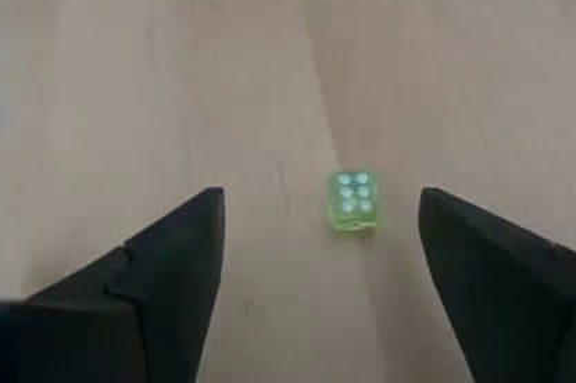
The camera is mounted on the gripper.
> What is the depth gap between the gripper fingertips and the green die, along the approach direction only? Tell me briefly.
16 mm along the approach axis.
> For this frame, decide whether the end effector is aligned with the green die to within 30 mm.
yes
